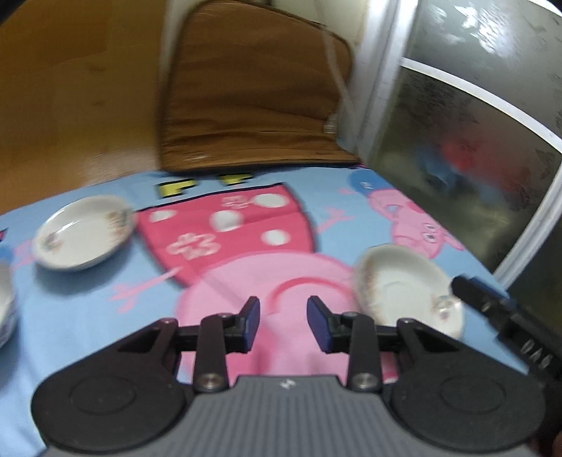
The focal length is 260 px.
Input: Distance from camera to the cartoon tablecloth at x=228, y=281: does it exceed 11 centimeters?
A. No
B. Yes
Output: B.
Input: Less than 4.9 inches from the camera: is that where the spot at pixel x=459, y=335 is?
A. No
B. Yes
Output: A.
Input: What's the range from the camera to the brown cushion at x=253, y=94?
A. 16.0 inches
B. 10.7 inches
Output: A.
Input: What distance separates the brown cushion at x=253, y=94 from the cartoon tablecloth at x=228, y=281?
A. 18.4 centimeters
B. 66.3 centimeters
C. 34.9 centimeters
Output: C.
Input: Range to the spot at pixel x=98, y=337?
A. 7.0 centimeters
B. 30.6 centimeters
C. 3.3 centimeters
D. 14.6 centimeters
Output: D.
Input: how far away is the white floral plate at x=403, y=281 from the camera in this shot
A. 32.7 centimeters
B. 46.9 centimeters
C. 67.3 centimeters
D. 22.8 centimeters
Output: D.
